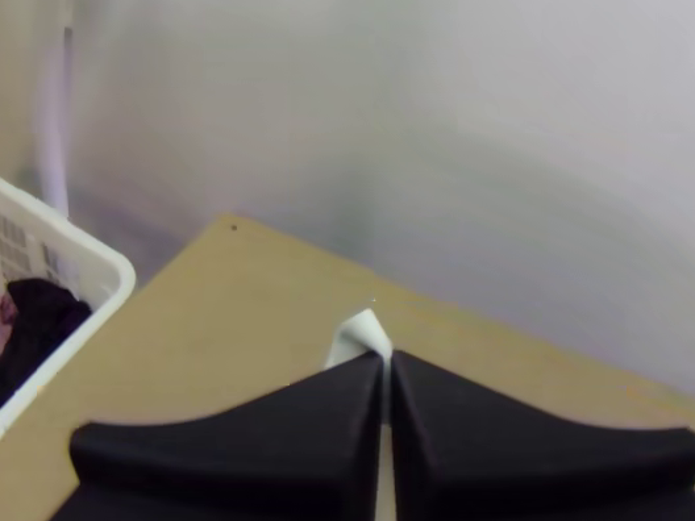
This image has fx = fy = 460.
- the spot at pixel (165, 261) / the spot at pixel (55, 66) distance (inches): 14.8
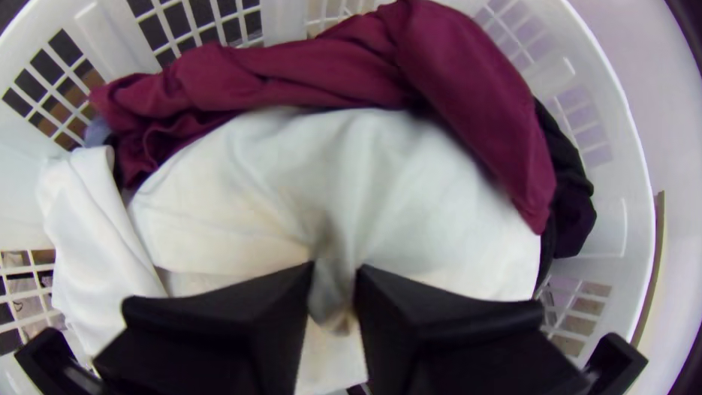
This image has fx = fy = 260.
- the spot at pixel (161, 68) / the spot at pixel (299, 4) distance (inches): 5.4
